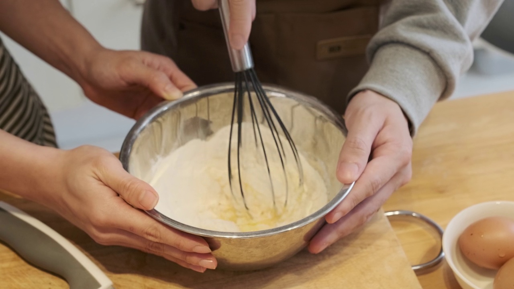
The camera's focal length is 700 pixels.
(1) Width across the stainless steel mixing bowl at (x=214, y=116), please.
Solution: 213 millimetres
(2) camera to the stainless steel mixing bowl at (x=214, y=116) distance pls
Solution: 723 millimetres
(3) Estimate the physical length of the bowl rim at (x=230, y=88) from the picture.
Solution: 222 millimetres
